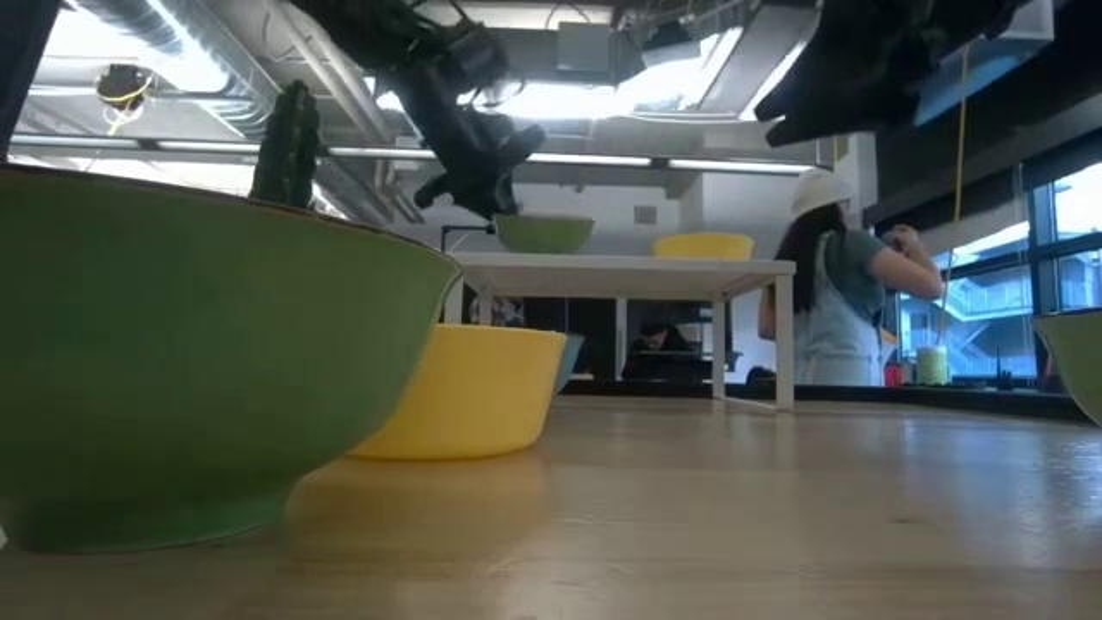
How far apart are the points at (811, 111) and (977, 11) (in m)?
0.103
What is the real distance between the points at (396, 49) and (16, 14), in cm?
28.7
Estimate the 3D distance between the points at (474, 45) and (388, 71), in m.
0.105
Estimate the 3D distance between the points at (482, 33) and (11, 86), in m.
0.412
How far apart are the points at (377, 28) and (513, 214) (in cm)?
23.7
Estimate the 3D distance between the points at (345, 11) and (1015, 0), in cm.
52.1
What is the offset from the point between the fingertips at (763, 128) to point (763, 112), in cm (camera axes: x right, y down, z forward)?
-1.0, -0.2, -2.6
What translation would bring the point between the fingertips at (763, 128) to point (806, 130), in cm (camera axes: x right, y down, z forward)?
3.4, -0.2, 0.9
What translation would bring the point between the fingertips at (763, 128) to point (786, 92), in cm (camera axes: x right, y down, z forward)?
0.0, -1.1, -3.7
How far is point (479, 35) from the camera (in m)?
0.625
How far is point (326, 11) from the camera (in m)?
0.540
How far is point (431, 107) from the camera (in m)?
0.590
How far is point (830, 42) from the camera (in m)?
0.340
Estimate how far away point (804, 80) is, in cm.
34.7
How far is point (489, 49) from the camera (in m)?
0.628
